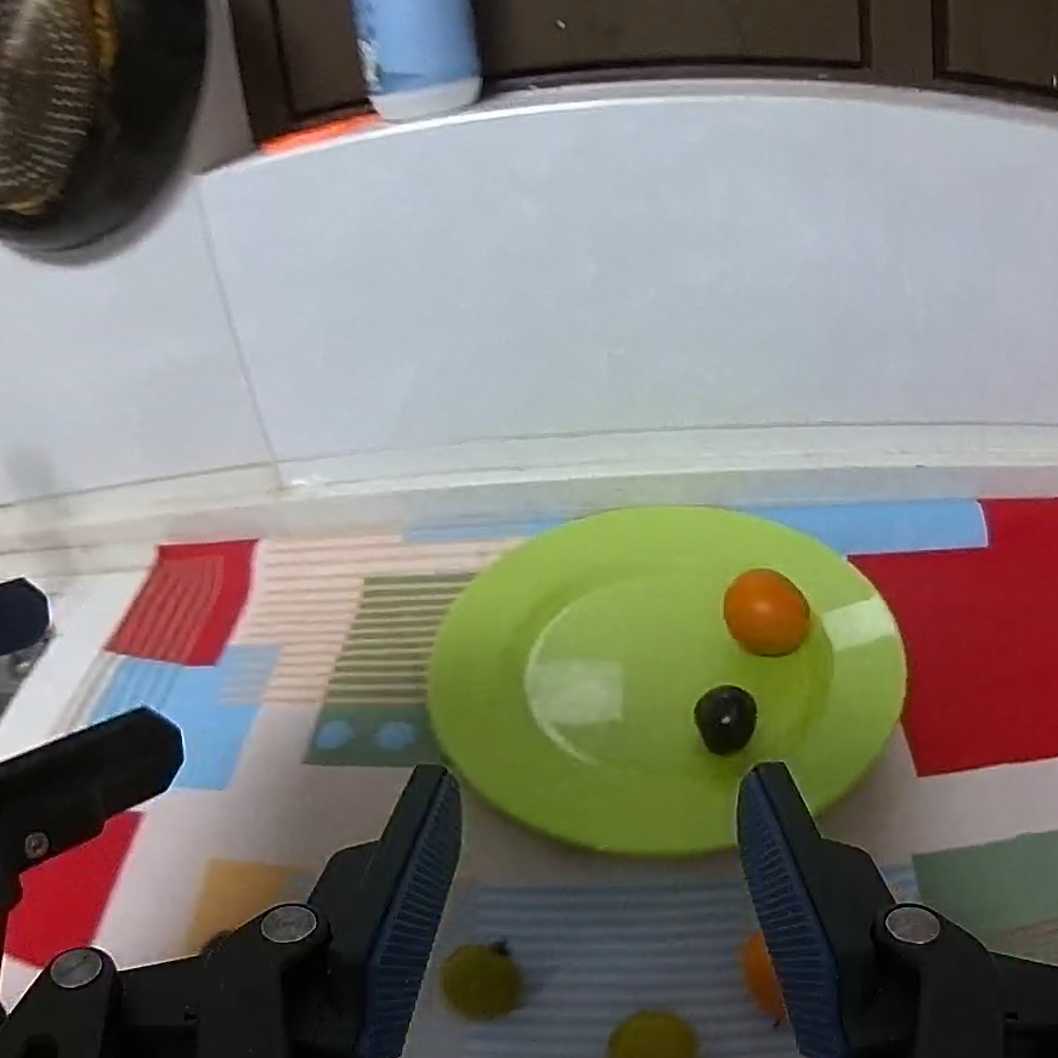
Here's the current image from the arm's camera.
<question>I need the actual distance from the green plate at [577, 657] to the small dark fruit at [725, 712], not the on-screen one.
1. 0.09m
2. 0.13m
3. 0.20m
4. 0.30m</question>
<answer>1.</answer>
<question>How wide must the gripper open to fit around the orange fruit at [767, 614]?
1. 0.12m
2. 0.04m
3. 0.07m</question>
<answer>2.</answer>
<question>Not the length, the width: how wide is the green plate at [577, 657]?
1. 0.40m
2. 0.76m
3. 1.43m
4. 0.22m</question>
<answer>4.</answer>
